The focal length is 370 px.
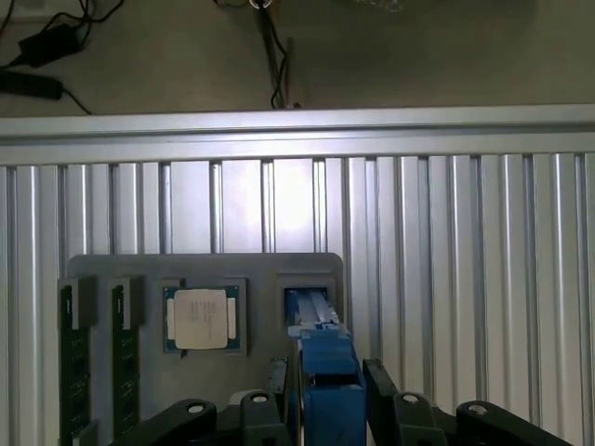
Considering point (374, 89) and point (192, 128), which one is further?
point (374, 89)

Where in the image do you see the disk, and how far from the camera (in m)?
(325, 358), 0.115 m

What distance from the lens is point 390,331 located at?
0.274 meters

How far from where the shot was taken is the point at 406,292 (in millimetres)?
275

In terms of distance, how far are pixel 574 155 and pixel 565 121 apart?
0.027 metres

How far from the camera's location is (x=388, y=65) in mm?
1120

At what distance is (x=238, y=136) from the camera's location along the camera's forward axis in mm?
280

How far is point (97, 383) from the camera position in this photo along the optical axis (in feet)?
0.874

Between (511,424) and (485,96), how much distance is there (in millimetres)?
1236

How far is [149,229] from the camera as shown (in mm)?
279

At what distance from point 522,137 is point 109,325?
1.075 ft

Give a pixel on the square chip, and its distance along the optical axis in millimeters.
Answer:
[200, 319], 254 millimeters

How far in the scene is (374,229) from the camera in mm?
277

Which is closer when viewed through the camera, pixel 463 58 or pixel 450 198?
pixel 450 198

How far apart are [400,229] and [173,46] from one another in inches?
44.58

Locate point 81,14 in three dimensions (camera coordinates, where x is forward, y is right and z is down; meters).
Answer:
(1.112, -0.663, -0.655)

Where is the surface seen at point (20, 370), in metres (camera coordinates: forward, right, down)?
(0.277, -0.211, 0.110)

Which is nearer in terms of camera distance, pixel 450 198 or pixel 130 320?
pixel 130 320

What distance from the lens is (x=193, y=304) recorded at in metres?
0.254
